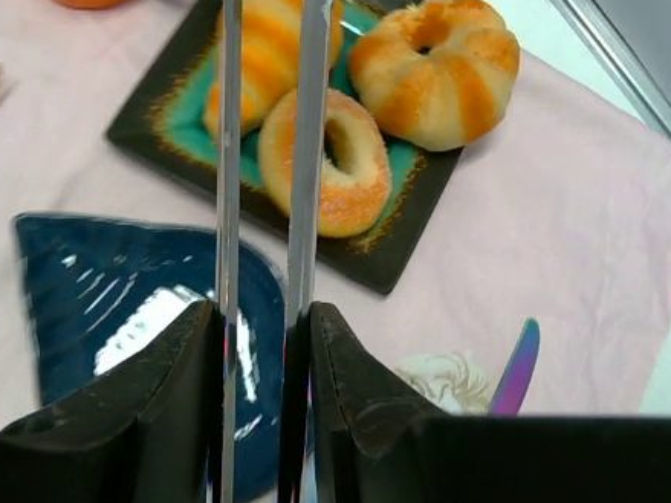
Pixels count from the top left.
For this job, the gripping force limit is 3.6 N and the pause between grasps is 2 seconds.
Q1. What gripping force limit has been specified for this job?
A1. 3.6 N

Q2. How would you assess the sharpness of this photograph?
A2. The image is somewhat soft and blurry, with little fine detail visible.

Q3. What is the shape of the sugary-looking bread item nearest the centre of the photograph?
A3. A ring with a central hole

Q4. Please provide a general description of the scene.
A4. A gripper with two long, thin metallic fingers extends over a table covered with a pale pink cloth. Bread items rest on a dark-rimmed dish with a green interior, and a glossy dark blue dish lies nearby. An object with a purple and teal blade-like end is visible towards the lower right.

Q5. How far is the iridescent knife at (514,364) from the dark square tray at (147,127)? (Unit: centimeters) No need to be exact. Tell me briefly.
A5. Straight line: 29 cm.

